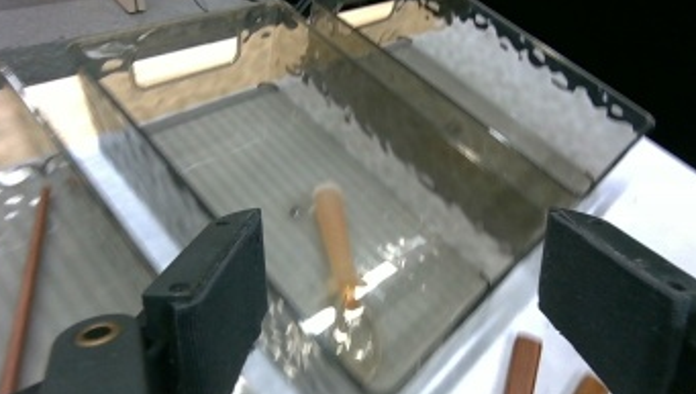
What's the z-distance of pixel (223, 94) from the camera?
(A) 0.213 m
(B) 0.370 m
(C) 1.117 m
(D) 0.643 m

B

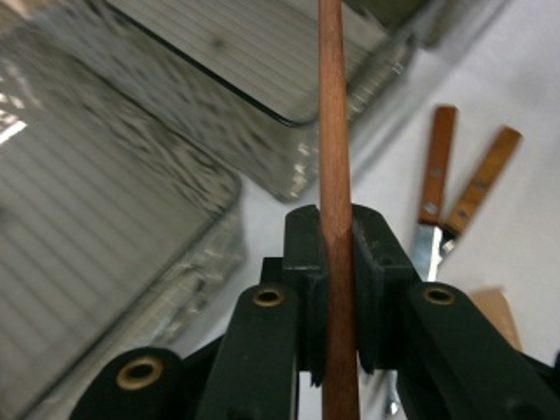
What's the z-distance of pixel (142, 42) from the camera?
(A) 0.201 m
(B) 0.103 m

A

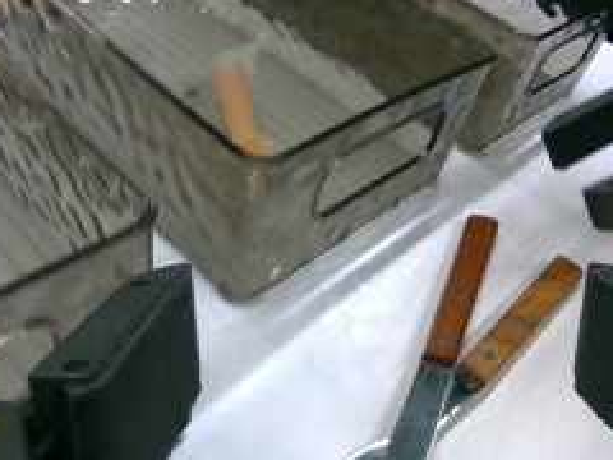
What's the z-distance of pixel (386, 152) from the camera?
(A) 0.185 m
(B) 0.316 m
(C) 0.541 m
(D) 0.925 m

B

